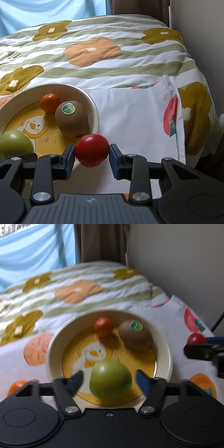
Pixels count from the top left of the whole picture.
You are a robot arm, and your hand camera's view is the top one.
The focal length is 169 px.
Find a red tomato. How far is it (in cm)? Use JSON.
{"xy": [91, 153], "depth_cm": 13.1}
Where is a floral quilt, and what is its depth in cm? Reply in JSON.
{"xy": [88, 50], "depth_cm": 81.9}
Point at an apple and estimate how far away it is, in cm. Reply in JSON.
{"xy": [14, 143], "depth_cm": 20.4}
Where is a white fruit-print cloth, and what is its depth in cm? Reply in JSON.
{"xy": [133, 116], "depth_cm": 28.0}
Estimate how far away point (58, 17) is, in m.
1.42
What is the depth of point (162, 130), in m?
0.25
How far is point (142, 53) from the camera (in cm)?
73.4
